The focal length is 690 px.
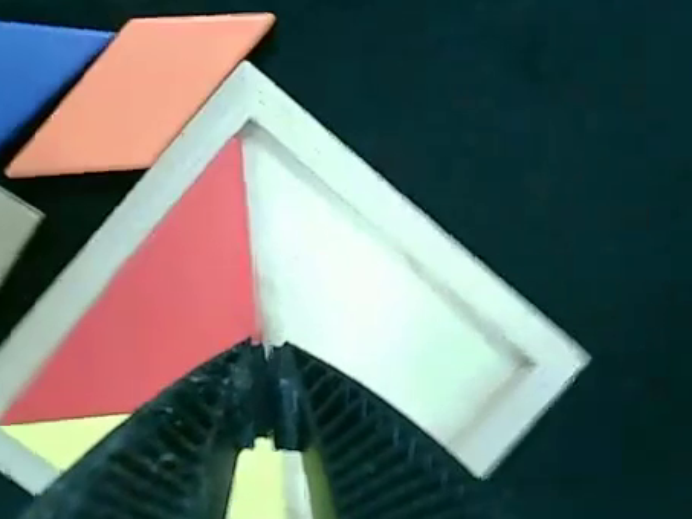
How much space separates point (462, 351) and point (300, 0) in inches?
4.11

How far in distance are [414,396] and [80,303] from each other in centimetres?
9.4

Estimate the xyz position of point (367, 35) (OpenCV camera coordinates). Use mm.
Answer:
(6, -59, 184)

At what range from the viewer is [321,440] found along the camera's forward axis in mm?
109

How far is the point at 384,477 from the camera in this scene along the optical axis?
98 mm

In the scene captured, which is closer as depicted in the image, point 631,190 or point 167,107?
point 167,107

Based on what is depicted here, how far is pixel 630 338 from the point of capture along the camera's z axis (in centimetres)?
20.6

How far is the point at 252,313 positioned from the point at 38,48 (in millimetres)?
84

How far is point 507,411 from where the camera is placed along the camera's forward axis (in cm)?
19.9

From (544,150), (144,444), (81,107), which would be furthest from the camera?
(544,150)

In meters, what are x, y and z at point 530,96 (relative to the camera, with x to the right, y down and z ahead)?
(0.050, -0.044, 0.192)

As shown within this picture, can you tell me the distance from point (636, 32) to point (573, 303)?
76mm

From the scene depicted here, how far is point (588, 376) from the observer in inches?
8.08

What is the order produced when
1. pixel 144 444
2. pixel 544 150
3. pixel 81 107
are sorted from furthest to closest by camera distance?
pixel 544 150 → pixel 81 107 → pixel 144 444

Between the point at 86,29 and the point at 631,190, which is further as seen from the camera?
the point at 631,190

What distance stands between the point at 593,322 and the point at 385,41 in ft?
0.325

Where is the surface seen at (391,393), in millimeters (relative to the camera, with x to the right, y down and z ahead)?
(13, 38, 196)

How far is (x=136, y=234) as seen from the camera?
0.175 m

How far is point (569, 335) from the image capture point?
20.3 centimetres

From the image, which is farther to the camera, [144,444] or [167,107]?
[167,107]

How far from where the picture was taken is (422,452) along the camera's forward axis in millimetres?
103

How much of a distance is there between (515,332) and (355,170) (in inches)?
2.55

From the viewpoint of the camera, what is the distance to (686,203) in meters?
0.203
